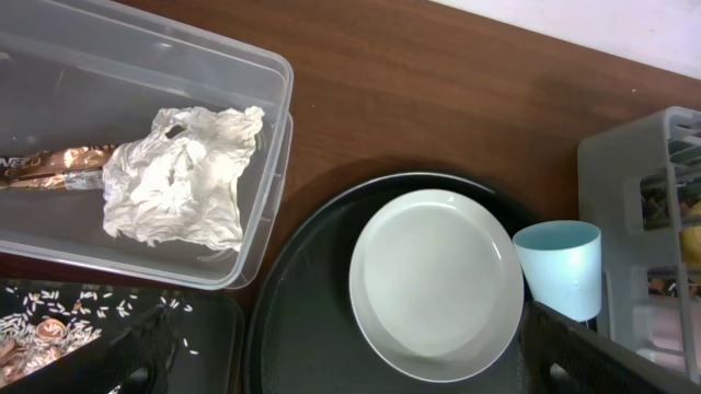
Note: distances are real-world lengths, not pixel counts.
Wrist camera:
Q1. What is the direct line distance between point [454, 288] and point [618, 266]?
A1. Approximately 18 centimetres

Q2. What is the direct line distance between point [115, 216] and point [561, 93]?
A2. Approximately 54 centimetres

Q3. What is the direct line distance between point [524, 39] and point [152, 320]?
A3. Approximately 55 centimetres

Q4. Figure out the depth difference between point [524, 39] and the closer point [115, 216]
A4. Approximately 19 centimetres

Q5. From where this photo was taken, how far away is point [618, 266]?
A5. Approximately 38 centimetres

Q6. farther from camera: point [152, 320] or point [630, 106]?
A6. Point [630, 106]

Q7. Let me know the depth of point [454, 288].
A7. Approximately 38 centimetres

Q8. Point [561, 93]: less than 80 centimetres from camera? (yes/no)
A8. Yes

